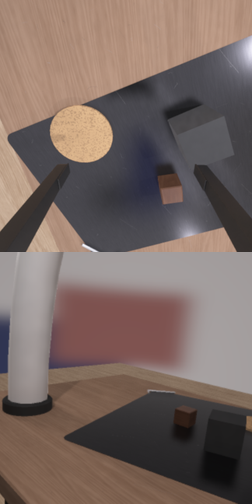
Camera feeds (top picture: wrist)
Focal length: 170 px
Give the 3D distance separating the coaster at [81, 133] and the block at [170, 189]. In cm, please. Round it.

It comes to 15 cm.

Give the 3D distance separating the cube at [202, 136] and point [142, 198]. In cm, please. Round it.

It comes to 16 cm.

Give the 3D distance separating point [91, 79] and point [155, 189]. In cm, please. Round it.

It comes to 19 cm.

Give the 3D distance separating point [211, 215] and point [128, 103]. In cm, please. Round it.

It comes to 25 cm.

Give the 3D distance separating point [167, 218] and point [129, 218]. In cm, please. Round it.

It comes to 7 cm.

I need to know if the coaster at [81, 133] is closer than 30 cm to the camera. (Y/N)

Y

